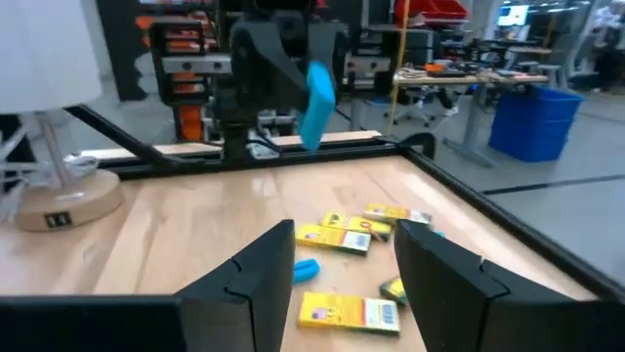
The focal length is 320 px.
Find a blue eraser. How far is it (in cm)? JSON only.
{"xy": [313, 118], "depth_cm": 16.6}
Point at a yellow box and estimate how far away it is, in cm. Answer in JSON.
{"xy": [330, 311], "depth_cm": 31.2}
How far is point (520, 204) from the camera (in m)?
2.220
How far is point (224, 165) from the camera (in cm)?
61.7
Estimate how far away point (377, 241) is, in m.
0.433
